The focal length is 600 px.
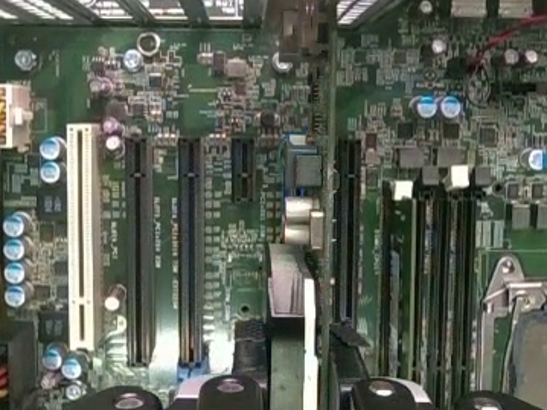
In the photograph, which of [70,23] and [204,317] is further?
[204,317]

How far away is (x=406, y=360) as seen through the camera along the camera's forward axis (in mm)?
251

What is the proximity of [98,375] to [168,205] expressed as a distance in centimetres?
7.4

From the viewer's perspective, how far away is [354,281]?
0.801 feet

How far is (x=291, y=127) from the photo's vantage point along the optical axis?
9.35 inches

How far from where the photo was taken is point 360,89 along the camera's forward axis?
0.24m

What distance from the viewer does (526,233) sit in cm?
24.8

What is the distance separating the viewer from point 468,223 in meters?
0.24

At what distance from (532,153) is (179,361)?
6.41 inches

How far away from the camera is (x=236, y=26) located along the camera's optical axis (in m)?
0.23

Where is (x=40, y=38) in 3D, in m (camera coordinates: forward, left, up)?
(0.227, 0.091, 0.065)

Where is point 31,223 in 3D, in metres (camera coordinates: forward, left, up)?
(0.235, 0.095, -0.007)

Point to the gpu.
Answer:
[294,291]

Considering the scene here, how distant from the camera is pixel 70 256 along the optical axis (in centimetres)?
22.9

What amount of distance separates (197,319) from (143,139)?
0.07m

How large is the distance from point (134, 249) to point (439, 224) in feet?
0.40

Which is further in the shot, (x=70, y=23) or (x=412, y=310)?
(x=412, y=310)

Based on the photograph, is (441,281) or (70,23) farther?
(441,281)
